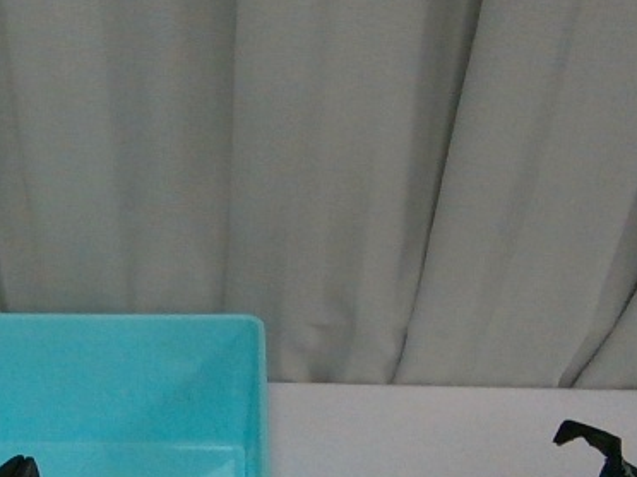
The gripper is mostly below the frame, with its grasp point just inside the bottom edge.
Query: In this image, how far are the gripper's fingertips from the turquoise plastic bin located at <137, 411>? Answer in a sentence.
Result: Measured at the fingertips, my distance to the turquoise plastic bin located at <137, 411> is 36.6 centimetres.
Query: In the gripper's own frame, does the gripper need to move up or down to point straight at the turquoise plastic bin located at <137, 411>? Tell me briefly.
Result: Move the gripper down.
